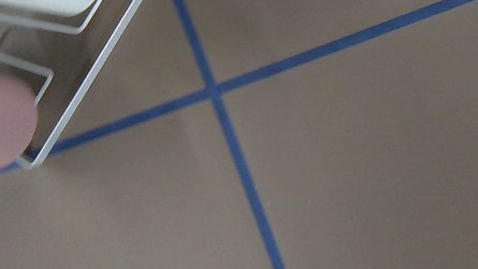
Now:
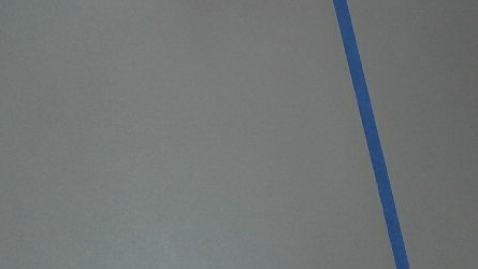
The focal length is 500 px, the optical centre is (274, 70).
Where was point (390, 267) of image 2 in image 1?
out of view
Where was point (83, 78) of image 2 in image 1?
out of view
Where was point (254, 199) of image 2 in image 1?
out of view
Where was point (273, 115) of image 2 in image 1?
out of view
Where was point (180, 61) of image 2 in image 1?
out of view
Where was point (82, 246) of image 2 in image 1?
out of view
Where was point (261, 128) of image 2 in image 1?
out of view
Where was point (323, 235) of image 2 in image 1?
out of view
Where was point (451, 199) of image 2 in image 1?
out of view
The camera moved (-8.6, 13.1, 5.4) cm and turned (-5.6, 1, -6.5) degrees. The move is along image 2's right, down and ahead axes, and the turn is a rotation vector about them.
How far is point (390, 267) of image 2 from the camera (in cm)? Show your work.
Same point in image 1: out of view, so can't triangulate
Estimated depth ≈ 39.5 cm
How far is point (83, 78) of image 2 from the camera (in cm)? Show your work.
Same point in image 1: out of view, so can't triangulate
Estimated depth ≈ 40.8 cm
